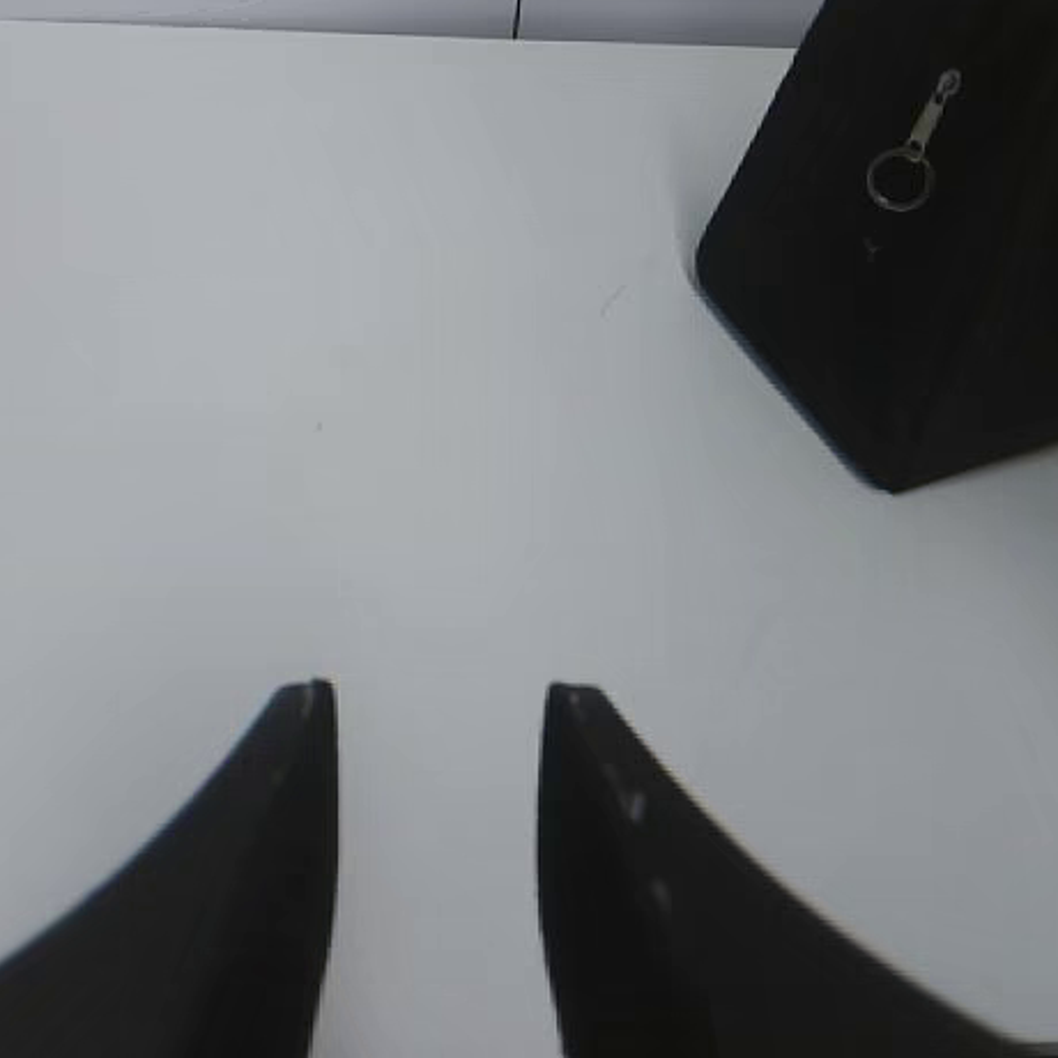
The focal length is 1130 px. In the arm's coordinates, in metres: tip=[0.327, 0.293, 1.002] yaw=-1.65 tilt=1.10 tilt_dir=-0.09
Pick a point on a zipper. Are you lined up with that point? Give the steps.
Zipper: pixel (921, 136)
Spot straight below the gripper: below the image
Gap right in the image ~ 0.183 m
Gap up in the image ~ 0.320 m
Image right, in the arm's axes = (cos(yaw), sin(yaw)) = (cos(-1.65), sin(-1.65)) = (-0.079, -0.997)
Image up, in the arm's axes = (-sin(yaw), cos(yaw)) = (0.997, -0.079)
Move = gap right * image right + gap up * image up = 0.183 * (-0.079, -0.997) + 0.320 * (0.997, -0.079) = (0.305, -0.208) m
Target = tip + move = (0.327, 0.293) + (0.305, -0.208) = (0.632, 0.085) m
Distance to move = sqrt(0.305**2 + (-0.208)**2) = 0.369 m
Lined up (within 0.02 m)? 0.369 >= 0.02, so no
